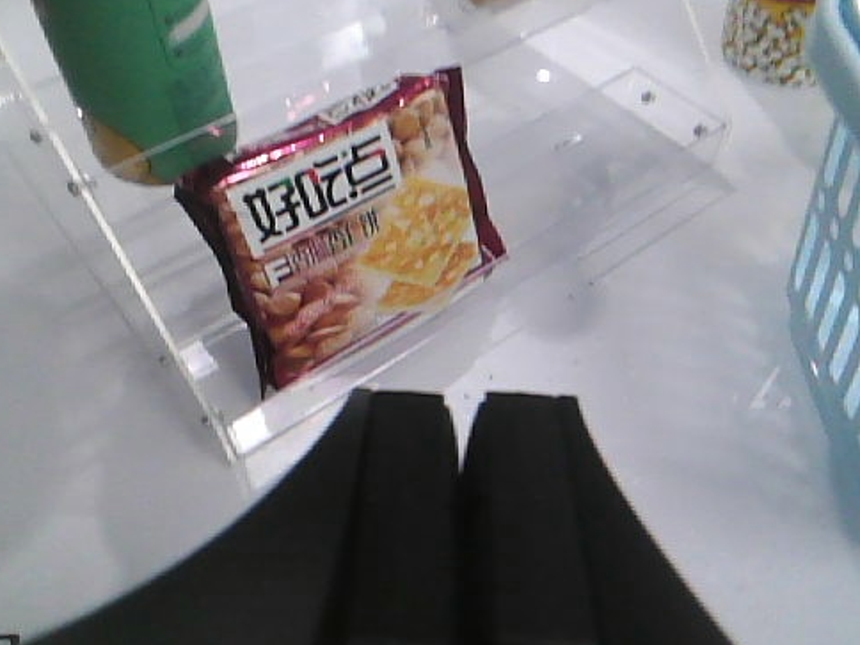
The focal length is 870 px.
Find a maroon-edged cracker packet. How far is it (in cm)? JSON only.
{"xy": [347, 224], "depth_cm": 39.4}
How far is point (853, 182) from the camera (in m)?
0.371
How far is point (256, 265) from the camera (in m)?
0.376
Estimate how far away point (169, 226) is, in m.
0.517
